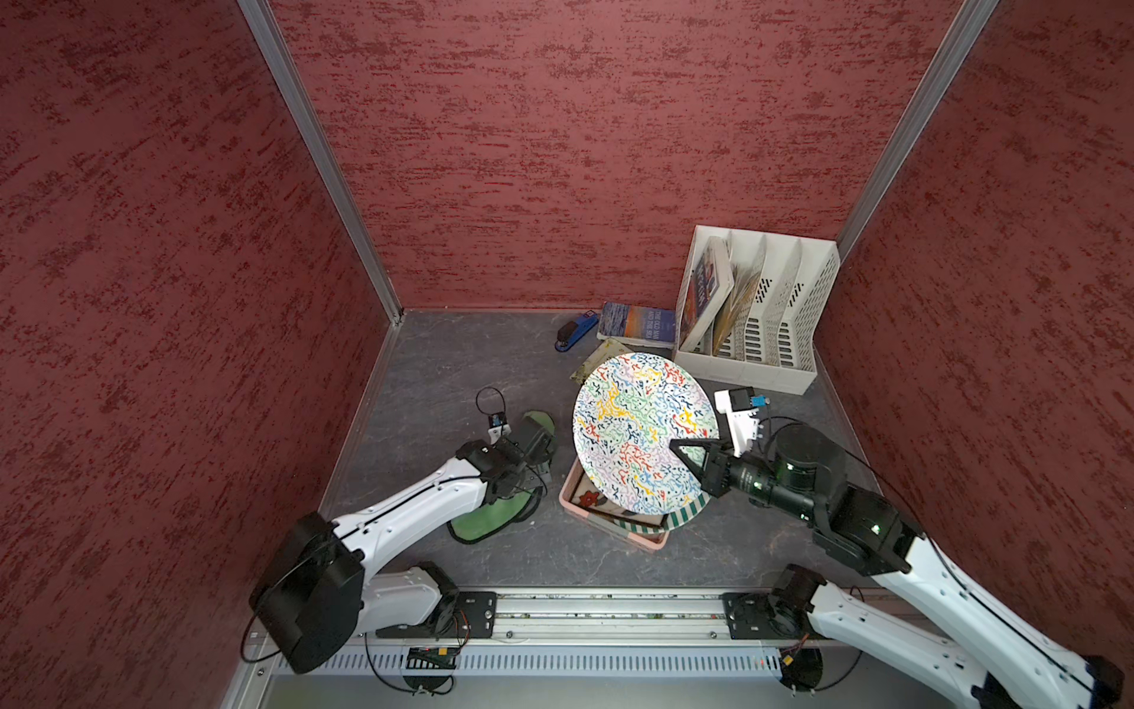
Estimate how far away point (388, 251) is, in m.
1.12
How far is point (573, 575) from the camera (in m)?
0.80
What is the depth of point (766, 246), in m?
1.01
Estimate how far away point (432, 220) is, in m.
1.04
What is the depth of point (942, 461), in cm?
79.7
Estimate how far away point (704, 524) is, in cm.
86.3
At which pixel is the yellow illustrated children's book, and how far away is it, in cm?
(742, 292), 96.3 cm
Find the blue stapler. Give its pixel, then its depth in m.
(574, 331), 1.136 m
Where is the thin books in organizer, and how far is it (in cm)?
(713, 277), 97.6 cm
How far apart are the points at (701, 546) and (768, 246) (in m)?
0.69
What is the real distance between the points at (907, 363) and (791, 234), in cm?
38.4
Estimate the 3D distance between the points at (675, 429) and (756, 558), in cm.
38.2
